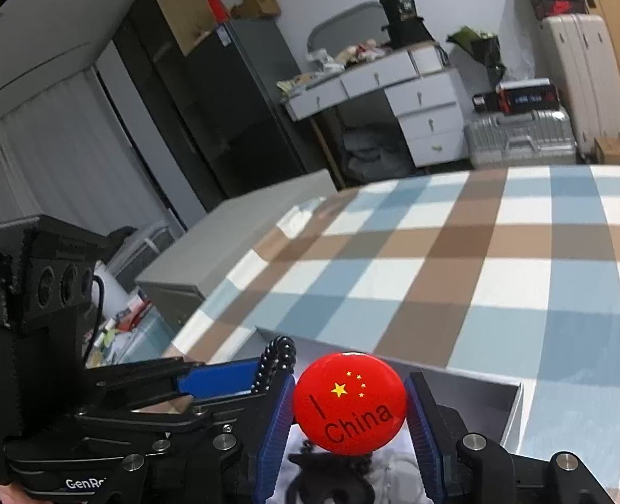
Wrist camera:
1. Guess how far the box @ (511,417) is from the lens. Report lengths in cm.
8.7 centimeters.
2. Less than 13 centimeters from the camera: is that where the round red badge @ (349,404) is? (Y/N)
Y.
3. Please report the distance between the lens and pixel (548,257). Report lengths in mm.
221 millimeters.
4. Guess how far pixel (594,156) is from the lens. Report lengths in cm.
95.0 centimeters.
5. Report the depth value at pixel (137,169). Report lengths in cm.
296.8 centimeters.
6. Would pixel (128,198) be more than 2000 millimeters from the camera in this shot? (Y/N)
Y.
